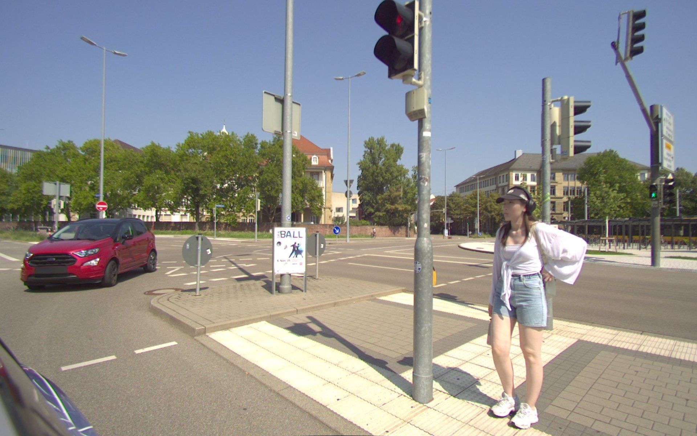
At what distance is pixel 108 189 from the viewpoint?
209 ft

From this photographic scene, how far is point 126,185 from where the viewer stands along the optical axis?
218 ft

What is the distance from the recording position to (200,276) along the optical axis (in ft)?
34.9

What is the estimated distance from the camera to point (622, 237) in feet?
164

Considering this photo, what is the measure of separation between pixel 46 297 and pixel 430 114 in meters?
8.59

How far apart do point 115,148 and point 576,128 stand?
86.3 m

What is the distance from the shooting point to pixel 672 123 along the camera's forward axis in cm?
1456

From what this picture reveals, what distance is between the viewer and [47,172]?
71811 millimetres

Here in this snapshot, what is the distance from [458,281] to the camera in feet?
31.4

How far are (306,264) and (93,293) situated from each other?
488cm

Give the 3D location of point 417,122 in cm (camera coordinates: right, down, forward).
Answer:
(62, -77, 305)

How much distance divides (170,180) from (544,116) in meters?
69.0

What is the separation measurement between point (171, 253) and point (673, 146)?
23177 millimetres

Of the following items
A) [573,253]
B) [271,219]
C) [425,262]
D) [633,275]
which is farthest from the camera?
[271,219]

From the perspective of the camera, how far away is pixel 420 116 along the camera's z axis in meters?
2.98

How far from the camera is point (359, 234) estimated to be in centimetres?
7193

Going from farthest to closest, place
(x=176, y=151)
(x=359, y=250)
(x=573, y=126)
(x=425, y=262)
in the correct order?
(x=176, y=151) → (x=359, y=250) → (x=425, y=262) → (x=573, y=126)

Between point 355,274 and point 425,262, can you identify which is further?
point 425,262

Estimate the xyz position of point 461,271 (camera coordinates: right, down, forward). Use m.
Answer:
(3.72, 1.67, 11.42)

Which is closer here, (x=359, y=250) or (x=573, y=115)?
(x=573, y=115)

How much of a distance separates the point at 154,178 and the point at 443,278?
65.7 m

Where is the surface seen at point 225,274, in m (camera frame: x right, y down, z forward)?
(-3.68, 1.74, 11.28)

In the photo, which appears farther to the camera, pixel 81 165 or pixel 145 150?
pixel 145 150
